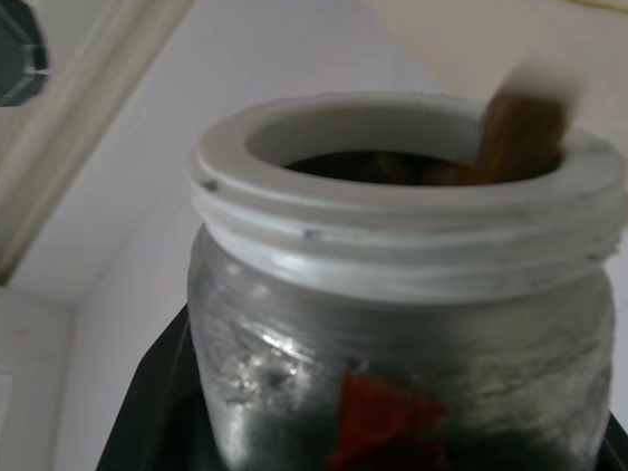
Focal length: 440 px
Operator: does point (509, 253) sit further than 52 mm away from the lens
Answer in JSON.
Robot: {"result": true}
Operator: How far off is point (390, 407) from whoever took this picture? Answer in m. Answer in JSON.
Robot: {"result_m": 0.062}
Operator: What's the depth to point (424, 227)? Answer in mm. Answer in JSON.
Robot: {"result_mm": 65}
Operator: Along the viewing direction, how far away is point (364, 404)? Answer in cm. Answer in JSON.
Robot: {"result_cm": 6.2}
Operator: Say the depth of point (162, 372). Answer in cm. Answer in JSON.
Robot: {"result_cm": 6.3}
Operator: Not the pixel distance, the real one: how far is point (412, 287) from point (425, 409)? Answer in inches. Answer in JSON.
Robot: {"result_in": 0.7}
